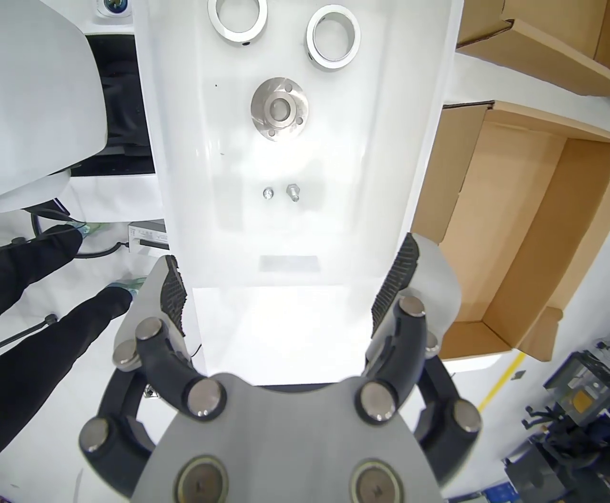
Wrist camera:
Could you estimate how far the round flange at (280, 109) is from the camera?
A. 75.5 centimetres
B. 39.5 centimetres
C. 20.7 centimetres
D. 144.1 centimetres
C.
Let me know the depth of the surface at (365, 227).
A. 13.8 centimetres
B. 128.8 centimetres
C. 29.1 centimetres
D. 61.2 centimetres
C.
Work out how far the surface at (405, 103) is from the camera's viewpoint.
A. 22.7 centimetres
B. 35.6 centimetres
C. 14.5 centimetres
A.
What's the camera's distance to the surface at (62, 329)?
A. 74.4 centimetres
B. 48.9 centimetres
A.
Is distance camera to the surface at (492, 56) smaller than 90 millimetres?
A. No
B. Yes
A.
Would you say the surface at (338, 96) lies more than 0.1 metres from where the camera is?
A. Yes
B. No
A.
